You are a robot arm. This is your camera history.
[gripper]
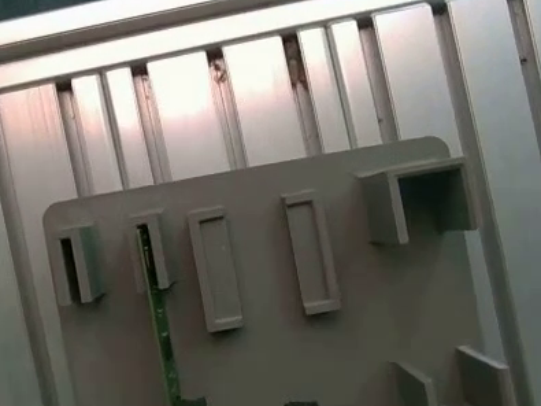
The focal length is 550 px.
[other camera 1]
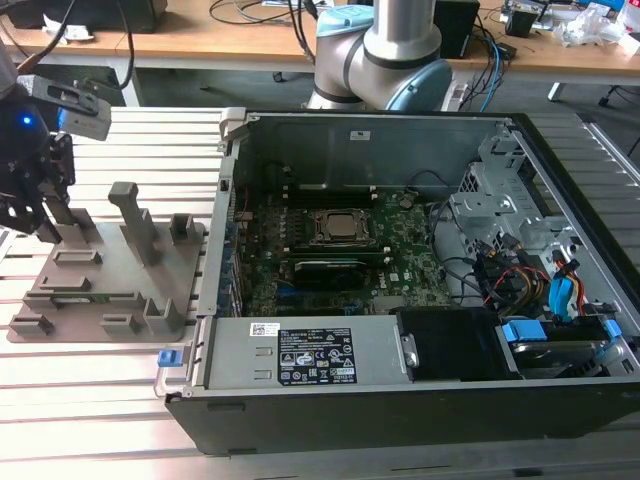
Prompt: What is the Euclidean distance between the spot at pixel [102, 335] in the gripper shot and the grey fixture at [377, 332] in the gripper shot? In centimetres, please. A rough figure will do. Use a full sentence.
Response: A string stretched from the spot at pixel [102, 335] in the gripper shot to the grey fixture at [377, 332] in the gripper shot would measure 14 centimeters.

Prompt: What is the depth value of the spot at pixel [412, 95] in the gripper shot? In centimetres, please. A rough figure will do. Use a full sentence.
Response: Along the camera's viewing axis, the spot at pixel [412, 95] in the gripper shot is 29 centimeters out.

